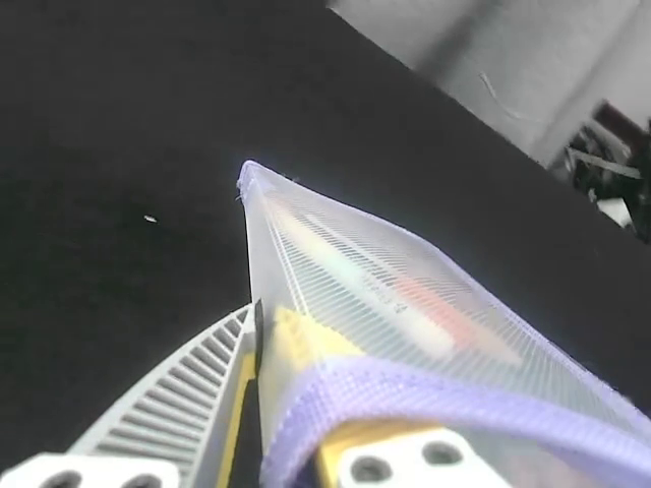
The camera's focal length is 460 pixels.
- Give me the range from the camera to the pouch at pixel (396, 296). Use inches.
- 7.0 in
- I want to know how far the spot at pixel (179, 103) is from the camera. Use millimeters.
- 322 mm
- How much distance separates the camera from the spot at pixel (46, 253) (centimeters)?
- 26.2 cm
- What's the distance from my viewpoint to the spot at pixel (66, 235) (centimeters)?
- 26.9 cm
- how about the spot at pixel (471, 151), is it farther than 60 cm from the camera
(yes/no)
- no
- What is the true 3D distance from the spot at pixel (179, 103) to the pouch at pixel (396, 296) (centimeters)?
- 22.3 cm
